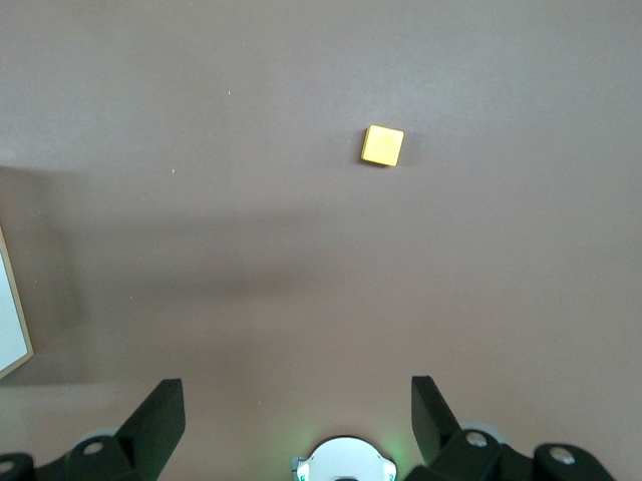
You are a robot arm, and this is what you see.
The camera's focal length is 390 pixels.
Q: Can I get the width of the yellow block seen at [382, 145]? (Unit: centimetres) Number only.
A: 5.4
